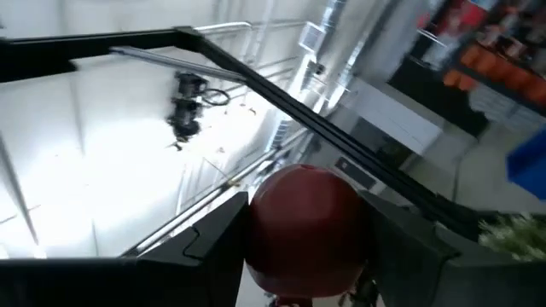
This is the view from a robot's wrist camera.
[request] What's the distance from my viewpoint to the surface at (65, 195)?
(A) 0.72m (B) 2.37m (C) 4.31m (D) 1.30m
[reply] B
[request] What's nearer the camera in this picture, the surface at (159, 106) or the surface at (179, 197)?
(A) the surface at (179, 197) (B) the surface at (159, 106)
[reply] B
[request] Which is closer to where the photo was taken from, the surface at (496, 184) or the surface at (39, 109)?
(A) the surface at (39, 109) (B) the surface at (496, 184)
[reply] A
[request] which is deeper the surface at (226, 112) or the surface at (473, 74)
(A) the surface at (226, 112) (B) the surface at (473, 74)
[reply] A
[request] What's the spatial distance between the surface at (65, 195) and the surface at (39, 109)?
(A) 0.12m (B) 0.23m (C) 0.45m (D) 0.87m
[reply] D
